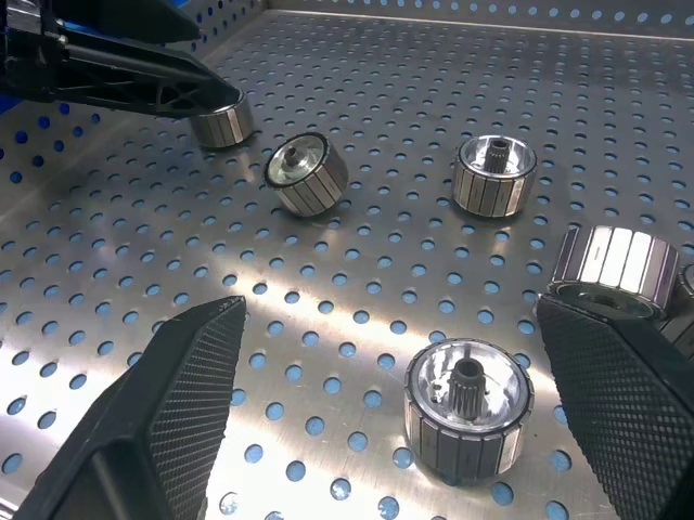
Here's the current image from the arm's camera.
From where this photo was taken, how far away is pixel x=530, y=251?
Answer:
Maybe 20.2 centimeters.
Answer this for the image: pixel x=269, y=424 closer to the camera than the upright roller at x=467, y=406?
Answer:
no
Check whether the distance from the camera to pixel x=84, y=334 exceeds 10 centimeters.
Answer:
yes
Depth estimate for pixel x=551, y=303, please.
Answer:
Depth: 9.7 centimeters.
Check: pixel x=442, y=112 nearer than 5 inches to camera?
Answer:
no
